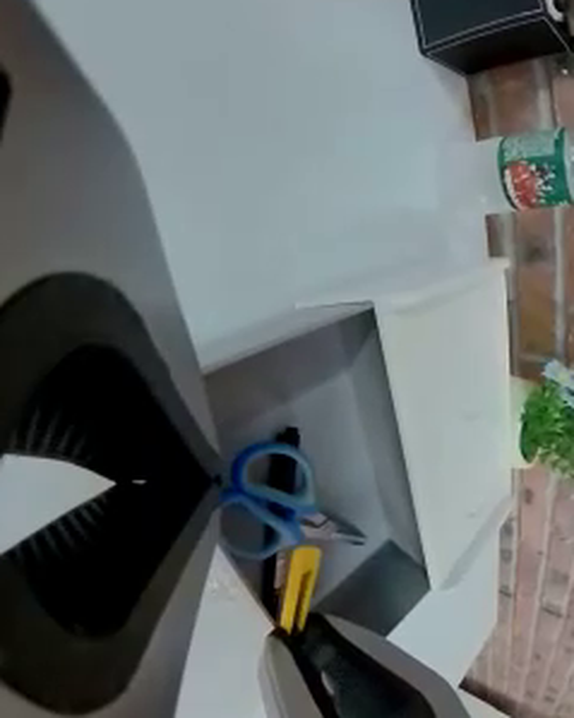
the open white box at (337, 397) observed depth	23.9 cm
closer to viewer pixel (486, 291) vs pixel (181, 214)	pixel (181, 214)
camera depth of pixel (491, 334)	23.6 cm
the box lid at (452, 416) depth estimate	21.7 cm
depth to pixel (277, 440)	21.5 cm
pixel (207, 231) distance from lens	20.1 cm
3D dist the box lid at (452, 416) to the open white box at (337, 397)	7.7 cm
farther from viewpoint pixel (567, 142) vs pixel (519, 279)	pixel (519, 279)
